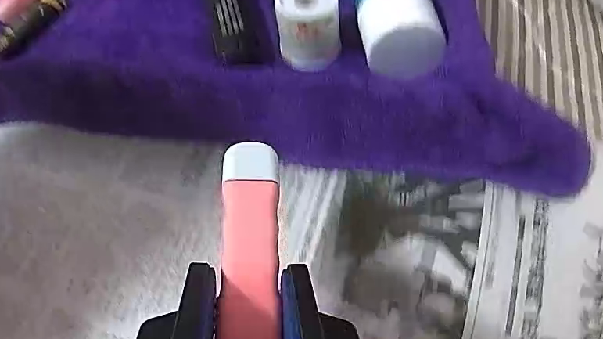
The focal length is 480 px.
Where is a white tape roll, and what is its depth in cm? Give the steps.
Pixel: (305, 3)
Edge pixels: (277, 25), (338, 22)
Apparent span = √((338 - 277)² + (25 - 22)²) = 61 px
True span ≈ 2.7 cm
Depth = focal length · true span / apparent span = 480 · 2.7 / 61 = 21.2 cm
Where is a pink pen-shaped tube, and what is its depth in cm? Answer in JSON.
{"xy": [248, 310], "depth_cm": 11.3}
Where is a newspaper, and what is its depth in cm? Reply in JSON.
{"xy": [583, 307], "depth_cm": 13.8}
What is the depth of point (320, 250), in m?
0.175
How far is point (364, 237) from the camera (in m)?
0.174
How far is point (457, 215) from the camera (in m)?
0.170
